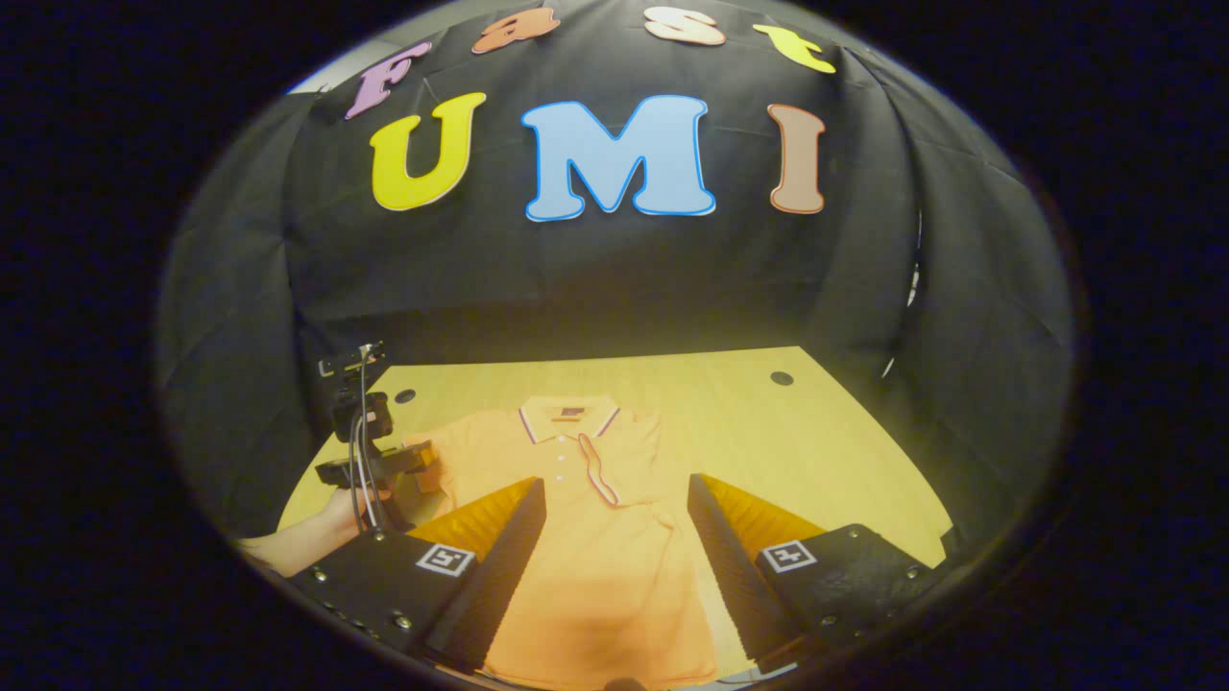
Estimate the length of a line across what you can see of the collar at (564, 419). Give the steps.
True span: about 15.8 cm
Opposite edges: (522, 420), (613, 419)
Span in pixels = sqrt((613 - 522)^2 + (420 - 419)^2) = 91 px
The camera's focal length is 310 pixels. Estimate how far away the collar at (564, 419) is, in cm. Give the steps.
Distance = focal length * true span / span in pixels = 310 * 15.8 / 91 = 53.8 cm
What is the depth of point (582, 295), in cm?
61.4
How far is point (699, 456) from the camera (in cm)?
43.9
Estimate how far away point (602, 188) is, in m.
0.485
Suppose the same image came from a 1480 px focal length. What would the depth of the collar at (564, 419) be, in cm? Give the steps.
Distance = focal length * true span / span in pixels = 1480 * 15.8 / 91 = 257.0 cm
